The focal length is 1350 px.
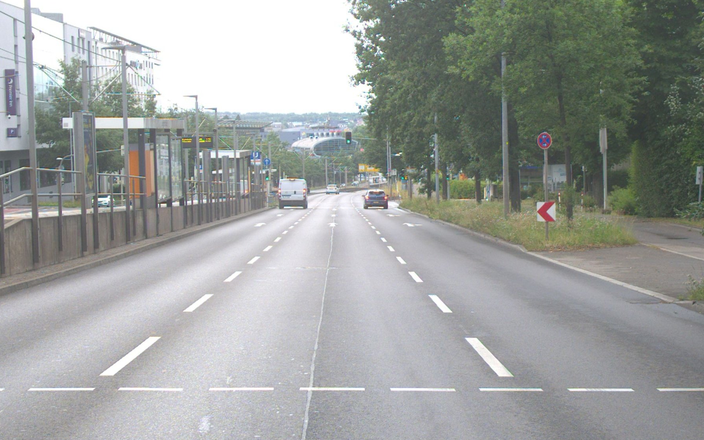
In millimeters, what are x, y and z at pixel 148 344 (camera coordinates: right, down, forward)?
(-2073, 1256, 13744)

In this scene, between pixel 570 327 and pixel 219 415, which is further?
pixel 570 327

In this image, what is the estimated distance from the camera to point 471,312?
1740 cm

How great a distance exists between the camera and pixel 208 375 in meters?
11.5

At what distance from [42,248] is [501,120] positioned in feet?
85.3

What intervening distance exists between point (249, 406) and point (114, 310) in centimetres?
791

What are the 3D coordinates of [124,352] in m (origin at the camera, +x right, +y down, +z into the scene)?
(-2.18, 1.27, 13.00)

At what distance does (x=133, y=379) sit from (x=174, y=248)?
23.8m

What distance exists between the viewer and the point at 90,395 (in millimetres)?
10275

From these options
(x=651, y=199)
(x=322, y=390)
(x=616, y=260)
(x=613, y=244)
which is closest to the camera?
(x=322, y=390)

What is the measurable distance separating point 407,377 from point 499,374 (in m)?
0.83

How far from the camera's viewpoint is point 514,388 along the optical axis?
1090 centimetres

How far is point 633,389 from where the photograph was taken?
10.8m

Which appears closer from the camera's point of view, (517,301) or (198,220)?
(517,301)

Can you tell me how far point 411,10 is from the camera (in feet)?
144

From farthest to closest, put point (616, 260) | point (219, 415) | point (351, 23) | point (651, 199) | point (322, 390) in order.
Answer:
point (651, 199), point (351, 23), point (616, 260), point (322, 390), point (219, 415)

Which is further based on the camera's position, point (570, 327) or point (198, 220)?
point (198, 220)

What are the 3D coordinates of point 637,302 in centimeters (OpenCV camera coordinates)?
(404, 117, 1914)

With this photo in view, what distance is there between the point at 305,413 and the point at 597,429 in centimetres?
203

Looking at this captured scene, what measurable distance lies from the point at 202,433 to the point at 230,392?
189cm

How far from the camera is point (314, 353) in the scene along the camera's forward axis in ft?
42.5

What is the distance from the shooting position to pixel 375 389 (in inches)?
422

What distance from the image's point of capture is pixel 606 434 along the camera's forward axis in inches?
346
